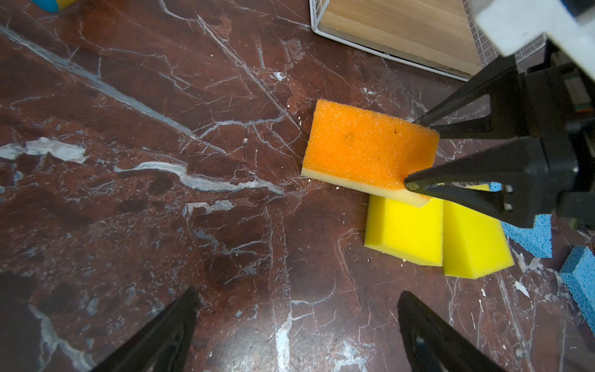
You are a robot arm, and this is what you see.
whats closer to the camera the yellow sponge @ x=405, y=232 or the surface at x=496, y=231
the yellow sponge @ x=405, y=232
whats closer to the camera the surface at x=361, y=40 or the surface at x=132, y=36
the surface at x=132, y=36
whats closer to the camera the surface at x=84, y=128 or the surface at x=357, y=314
the surface at x=84, y=128
whats closer to the camera the surface at x=135, y=290 or the surface at x=327, y=291
the surface at x=135, y=290
Kindly provide the distance between the surface at x=357, y=314 and the yellow sponge @ x=405, y=232.
around 8.2 centimetres
